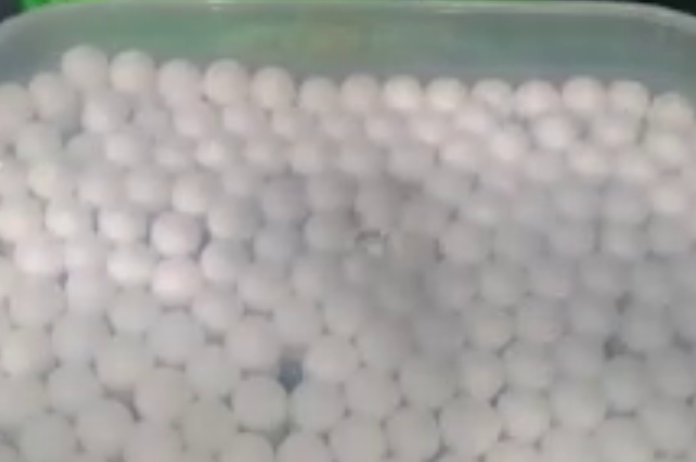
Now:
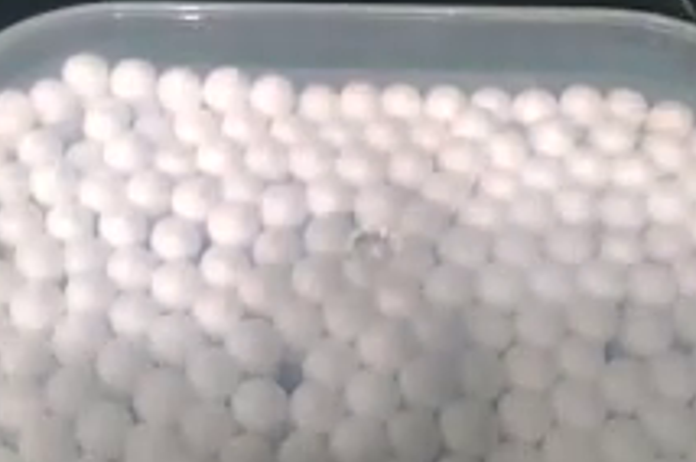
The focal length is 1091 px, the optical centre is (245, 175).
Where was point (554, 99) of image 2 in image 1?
moved
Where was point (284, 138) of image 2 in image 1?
moved
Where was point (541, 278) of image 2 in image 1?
moved
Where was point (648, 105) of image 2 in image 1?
moved
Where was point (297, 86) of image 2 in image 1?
moved
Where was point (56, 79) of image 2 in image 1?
moved
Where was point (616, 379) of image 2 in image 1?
moved
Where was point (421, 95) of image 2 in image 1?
moved
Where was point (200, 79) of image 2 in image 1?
moved
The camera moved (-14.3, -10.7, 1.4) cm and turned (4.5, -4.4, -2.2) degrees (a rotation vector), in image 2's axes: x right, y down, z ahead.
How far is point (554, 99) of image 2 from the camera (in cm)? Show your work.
In image 1: it moved, so can't triangulate
Estimated depth ~ 10.0 cm
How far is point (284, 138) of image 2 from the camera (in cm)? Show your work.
In image 1: it moved, so can't triangulate
Estimated depth ~ 9.7 cm
